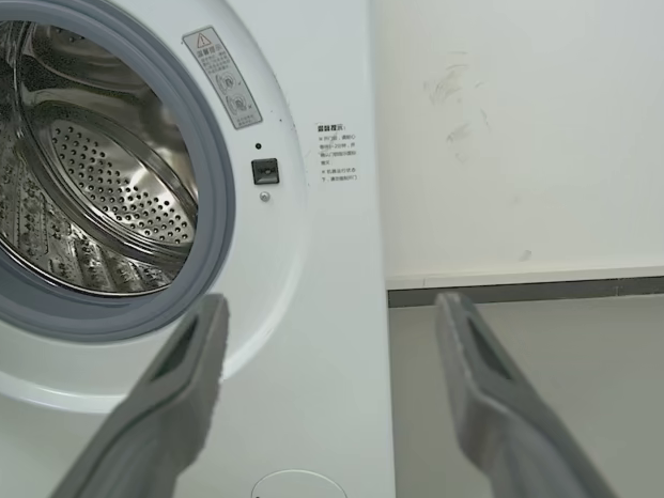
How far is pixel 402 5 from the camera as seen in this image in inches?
36.64

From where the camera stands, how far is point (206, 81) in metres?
0.433

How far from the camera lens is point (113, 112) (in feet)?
2.688

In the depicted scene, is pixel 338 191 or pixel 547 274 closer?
pixel 338 191

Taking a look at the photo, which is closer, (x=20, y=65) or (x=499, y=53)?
(x=20, y=65)

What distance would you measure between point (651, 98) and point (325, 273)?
2.675 ft

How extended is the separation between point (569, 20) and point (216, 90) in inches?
29.39

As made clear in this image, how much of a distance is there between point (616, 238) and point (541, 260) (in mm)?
149

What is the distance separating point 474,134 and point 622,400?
0.528 meters

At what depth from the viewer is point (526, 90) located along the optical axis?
97.1cm

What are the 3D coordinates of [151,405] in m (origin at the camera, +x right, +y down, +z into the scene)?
(-0.029, 0.025, 0.081)

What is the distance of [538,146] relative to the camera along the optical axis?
3.300ft

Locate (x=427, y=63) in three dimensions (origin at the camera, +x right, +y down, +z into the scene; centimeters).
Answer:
(16.8, -33.0, 96.3)

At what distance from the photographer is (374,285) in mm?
476

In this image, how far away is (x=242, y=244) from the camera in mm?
490

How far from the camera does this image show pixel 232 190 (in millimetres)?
473

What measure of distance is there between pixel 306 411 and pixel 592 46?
81.1 cm

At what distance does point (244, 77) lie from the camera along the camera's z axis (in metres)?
0.429

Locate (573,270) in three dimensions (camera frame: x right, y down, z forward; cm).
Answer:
(49.2, 4.5, 108.4)

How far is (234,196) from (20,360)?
316 mm

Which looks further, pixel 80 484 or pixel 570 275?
pixel 570 275

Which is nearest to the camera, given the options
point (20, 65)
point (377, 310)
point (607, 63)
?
point (377, 310)

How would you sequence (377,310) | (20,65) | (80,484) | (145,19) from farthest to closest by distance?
1. (20,65)
2. (377,310)
3. (145,19)
4. (80,484)
